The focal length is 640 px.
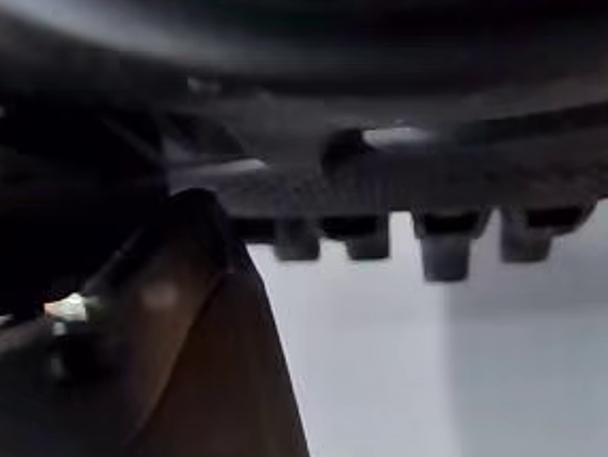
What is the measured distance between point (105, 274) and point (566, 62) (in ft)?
0.139

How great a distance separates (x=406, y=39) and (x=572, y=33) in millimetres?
14

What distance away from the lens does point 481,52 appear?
5.7 centimetres

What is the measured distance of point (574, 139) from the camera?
71mm

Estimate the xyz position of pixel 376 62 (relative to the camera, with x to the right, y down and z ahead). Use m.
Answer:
(0.006, -0.014, 0.058)

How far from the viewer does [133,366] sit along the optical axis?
0.173ft

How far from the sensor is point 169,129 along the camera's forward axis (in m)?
0.075

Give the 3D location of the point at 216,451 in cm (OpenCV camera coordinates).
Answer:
(-0.8, 2.1, 6.0)

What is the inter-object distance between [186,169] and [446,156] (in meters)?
0.031

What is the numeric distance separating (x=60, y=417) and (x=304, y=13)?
39mm

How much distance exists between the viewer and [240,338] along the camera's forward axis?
0.062 metres

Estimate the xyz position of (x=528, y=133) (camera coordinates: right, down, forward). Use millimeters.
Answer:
(25, -10, 72)

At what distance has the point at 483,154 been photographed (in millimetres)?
77

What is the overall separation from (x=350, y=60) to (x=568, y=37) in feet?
0.061

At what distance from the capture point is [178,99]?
2.41 inches

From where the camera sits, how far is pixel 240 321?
62 mm

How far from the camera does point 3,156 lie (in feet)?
0.237
